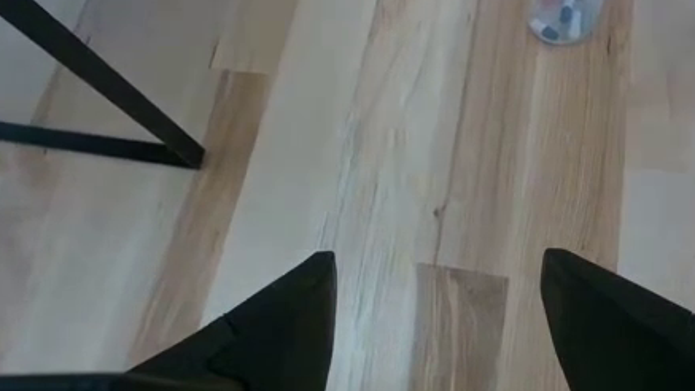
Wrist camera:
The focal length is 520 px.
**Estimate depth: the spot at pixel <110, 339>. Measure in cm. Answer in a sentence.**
The depth is 24.8 cm.

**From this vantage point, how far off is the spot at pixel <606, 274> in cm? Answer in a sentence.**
Its depth is about 8.8 cm.

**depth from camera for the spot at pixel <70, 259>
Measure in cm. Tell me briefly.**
26.6 cm or so.

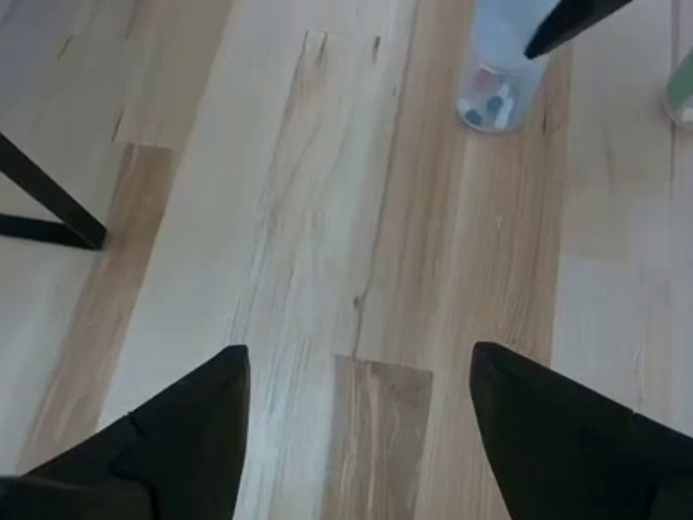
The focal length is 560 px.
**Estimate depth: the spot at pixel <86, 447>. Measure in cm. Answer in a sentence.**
The depth is 6.3 cm.

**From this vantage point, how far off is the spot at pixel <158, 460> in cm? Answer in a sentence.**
Its depth is about 6.1 cm.

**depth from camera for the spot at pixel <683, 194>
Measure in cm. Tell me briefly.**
24.9 cm or so.

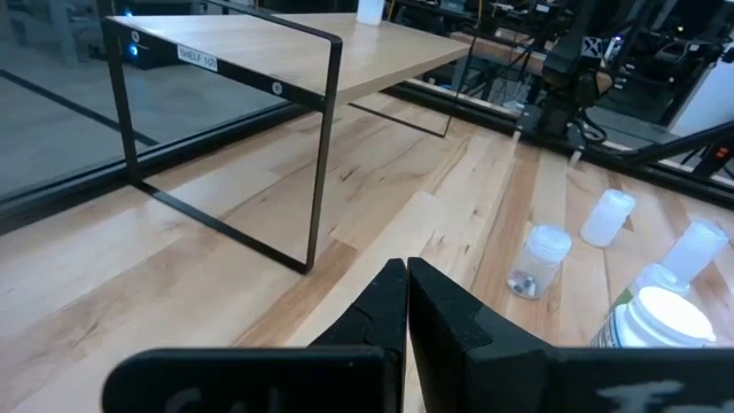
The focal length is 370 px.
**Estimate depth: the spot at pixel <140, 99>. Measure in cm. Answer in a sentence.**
The depth is 228.1 cm.

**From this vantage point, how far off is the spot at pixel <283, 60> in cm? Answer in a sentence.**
Its depth is about 27.2 cm.

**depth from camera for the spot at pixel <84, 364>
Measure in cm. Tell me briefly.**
21.4 cm or so.

